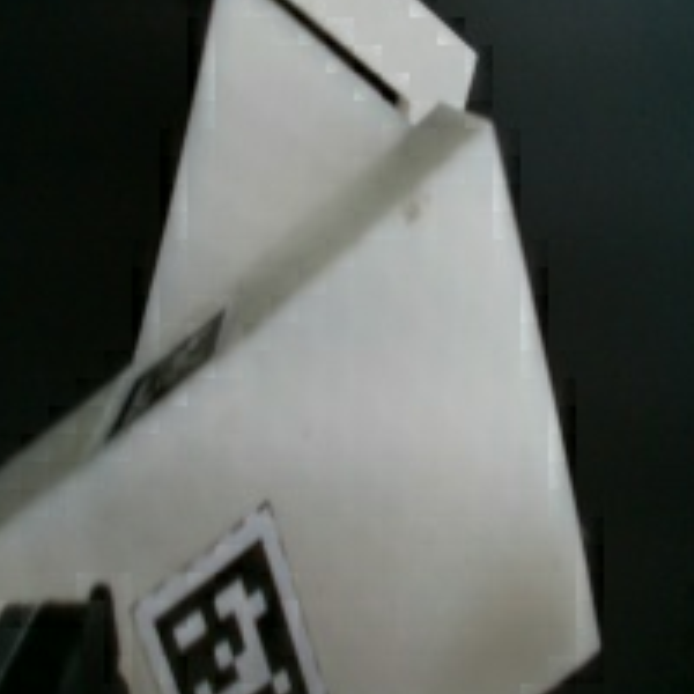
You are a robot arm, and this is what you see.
Input: Looking at this photo, what's the depth of the point at (x=355, y=667), in mm?
Output: 95
Input: camera to the point at (x=661, y=556) longer than camera to the point at (x=105, y=310)? True or false?
Output: True
Input: Where along the depth axis is the point at (x=202, y=515), counting from the camera, in mm?
Output: 89
Input: Report the depth value at the point at (x=692, y=223). In mm, please.
Output: 267
Input: please estimate depth for the point at (x=518, y=674)
In mm, please.
Output: 98
Input: Depth estimate for the point at (x=685, y=390), please. In mm, please.
Output: 281
Input: Distance between the point at (x=692, y=223) and the point at (x=355, y=667) please
In mm, please.
Output: 249
